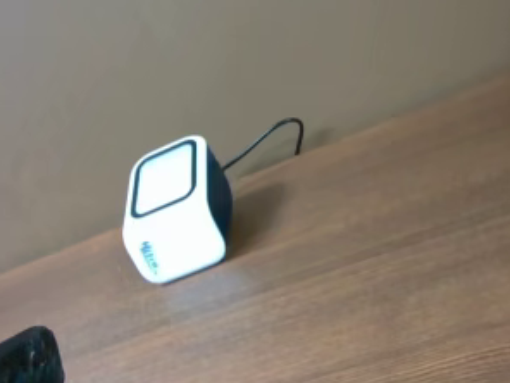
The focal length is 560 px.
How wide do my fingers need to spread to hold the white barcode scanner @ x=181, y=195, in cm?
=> 10.8 centimeters.
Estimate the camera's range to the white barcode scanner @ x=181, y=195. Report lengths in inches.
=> 20.1 inches.
